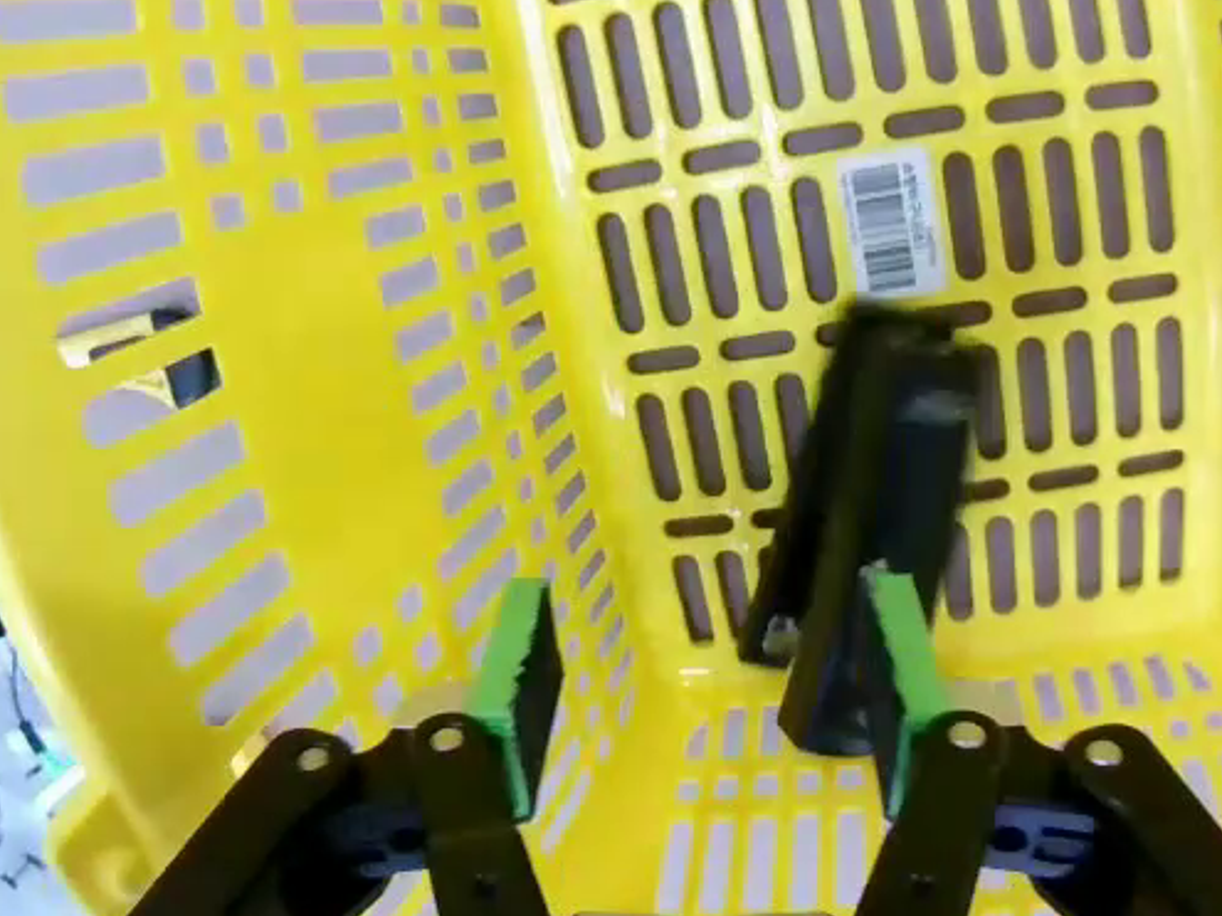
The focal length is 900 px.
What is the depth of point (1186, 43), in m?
0.206
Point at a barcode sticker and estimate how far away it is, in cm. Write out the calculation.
Position in the image: (887, 188)
Edges: (881, 153), (903, 294)
Size in the image = sqrt((903 - 881)^2 + (294 - 153)^2) = 143 px
Actual size: about 3.8 cm
Distance from the camera = focal length * actual size / size in the image = 900 * 3.8 / 143 = 23.9 cm
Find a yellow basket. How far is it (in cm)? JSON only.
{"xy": [438, 95], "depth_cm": 20.3}
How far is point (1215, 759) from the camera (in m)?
0.200
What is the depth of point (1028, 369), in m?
0.241
